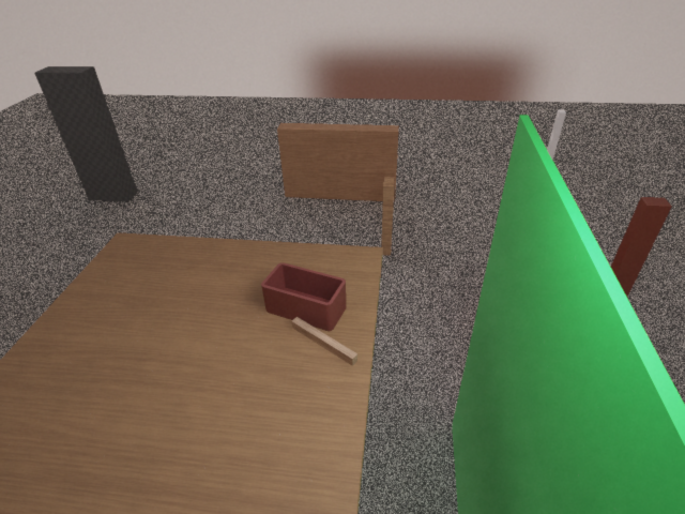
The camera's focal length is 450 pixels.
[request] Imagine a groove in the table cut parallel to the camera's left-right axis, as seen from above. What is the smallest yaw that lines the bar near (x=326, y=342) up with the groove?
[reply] 39°
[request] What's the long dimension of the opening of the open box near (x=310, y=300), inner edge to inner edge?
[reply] 7.1 inches
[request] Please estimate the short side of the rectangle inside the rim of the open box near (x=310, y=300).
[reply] 3.5 inches
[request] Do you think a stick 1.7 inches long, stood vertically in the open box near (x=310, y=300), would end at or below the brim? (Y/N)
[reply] Y
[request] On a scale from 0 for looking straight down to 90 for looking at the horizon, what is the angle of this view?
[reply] 52°
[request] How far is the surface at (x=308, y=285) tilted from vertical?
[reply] 0°
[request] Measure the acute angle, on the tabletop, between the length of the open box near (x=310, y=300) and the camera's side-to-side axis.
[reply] 24°
